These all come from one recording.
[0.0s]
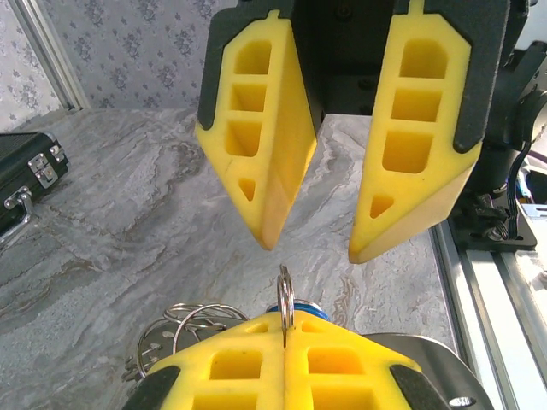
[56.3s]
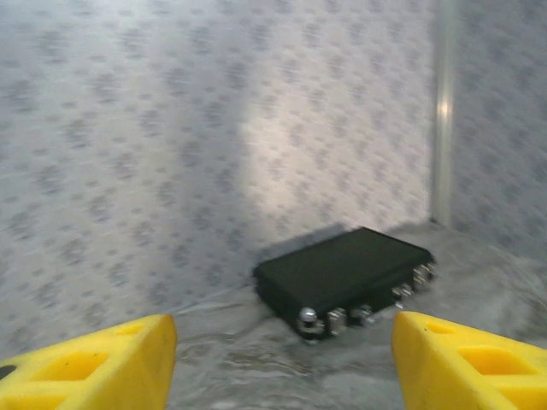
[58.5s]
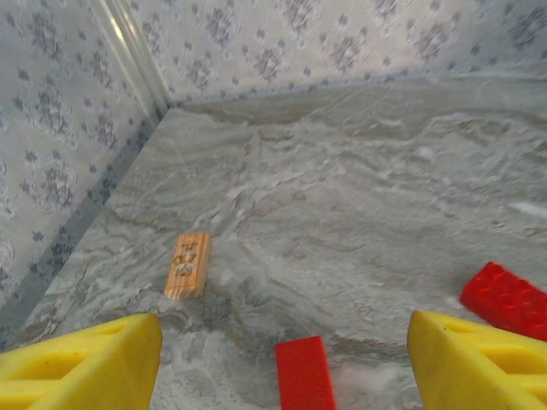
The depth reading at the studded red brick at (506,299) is two hundred five millimetres.
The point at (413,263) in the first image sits three hundred nine millimetres from the camera.
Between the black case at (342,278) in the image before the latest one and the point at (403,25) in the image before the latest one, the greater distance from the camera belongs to the point at (403,25) in the image before the latest one.
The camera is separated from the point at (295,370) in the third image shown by one hundred ninety-three millimetres.
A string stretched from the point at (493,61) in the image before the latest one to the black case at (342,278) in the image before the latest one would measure six hundred fourteen millimetres.
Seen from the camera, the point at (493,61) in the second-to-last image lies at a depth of seven hundred fifty-two millimetres.
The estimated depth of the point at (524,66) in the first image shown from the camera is two hundred sixty-four millimetres.
